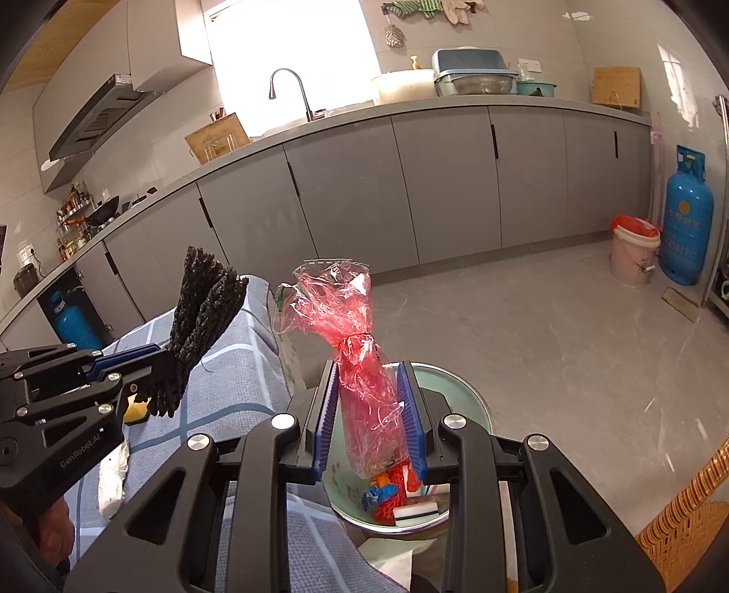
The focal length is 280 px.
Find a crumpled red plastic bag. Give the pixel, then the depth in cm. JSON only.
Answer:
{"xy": [346, 329], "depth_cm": 14.6}

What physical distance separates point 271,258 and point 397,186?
61.7 centimetres

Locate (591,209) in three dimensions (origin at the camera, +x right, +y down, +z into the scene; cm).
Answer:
(116.8, -46.4, 104.4)

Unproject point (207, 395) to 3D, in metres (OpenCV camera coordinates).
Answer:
(-0.167, 0.101, 0.253)

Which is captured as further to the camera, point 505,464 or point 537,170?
point 537,170

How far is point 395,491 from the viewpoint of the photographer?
1.096 feet

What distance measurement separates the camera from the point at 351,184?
3.360 feet

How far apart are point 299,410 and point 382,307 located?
1.082 m

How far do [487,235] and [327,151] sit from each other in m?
0.764

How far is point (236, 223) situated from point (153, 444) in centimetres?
106.0

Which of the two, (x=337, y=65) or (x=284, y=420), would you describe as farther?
(x=337, y=65)

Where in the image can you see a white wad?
[112, 475]

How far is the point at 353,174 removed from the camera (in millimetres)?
1005

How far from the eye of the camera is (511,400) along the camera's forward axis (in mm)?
663

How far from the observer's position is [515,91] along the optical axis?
86.5 cm

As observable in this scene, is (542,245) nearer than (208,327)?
No

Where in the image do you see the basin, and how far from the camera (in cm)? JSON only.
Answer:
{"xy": [460, 388], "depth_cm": 32.2}

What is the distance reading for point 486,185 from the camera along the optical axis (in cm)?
102.2

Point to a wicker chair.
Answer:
(684, 534)

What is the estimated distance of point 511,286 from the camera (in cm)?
106.4

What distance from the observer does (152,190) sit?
1255 millimetres
